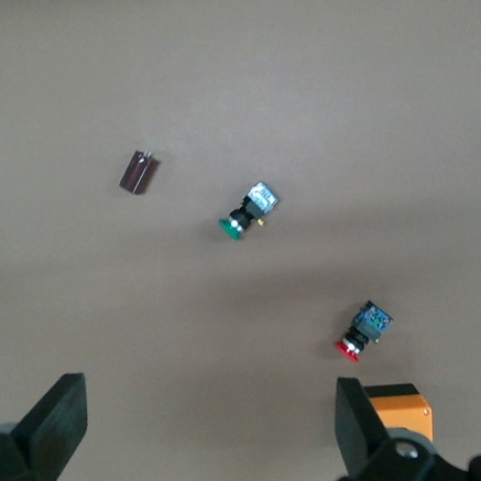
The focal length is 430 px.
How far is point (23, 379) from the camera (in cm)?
61.9
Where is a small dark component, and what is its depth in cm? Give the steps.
Position in the image: (143, 165)
Opposite edges: (129, 191), (149, 152)
Apparent size = sqrt((149 - 129)**2 + (191 - 152)**2) = 44 px
Actual size ~ 5.6 cm
Depth = focal length * actual size / apparent size = 430 * 5.6 / 44 = 54.7 cm
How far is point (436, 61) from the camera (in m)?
0.528
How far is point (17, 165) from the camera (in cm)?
57.3
